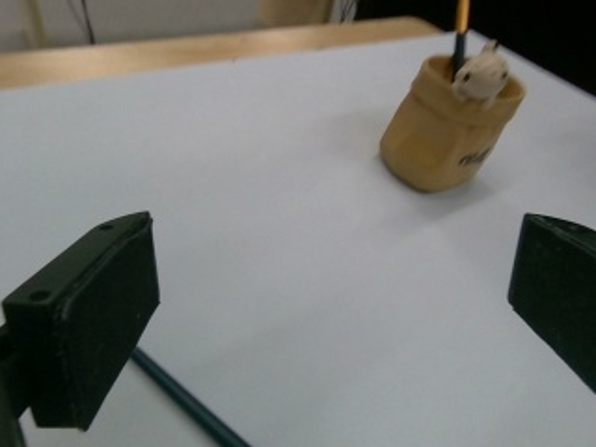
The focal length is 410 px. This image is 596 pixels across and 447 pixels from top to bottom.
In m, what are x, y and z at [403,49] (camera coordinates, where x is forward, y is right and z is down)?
(0.500, 0.130, -0.215)

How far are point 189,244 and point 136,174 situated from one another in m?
0.069

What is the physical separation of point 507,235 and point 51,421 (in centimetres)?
29.3

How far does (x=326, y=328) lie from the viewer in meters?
0.208

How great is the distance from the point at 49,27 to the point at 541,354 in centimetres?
198.0

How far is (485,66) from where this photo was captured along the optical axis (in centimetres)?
23.5

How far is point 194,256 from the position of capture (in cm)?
22.3

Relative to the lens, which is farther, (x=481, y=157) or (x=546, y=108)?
(x=546, y=108)

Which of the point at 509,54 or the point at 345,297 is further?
the point at 509,54

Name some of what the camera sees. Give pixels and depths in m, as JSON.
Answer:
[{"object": "tan sack-shaped pen holder", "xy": [446, 131], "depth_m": 0.269}]

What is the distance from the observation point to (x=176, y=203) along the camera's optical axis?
248 millimetres

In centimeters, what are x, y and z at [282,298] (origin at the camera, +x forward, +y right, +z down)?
(21.5, -0.9, 4.0)

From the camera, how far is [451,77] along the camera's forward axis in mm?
303

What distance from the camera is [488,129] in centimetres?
27.2

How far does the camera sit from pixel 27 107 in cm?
28.6

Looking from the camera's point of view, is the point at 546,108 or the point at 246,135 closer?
the point at 246,135

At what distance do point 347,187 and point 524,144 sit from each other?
209mm

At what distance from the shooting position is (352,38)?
542 mm
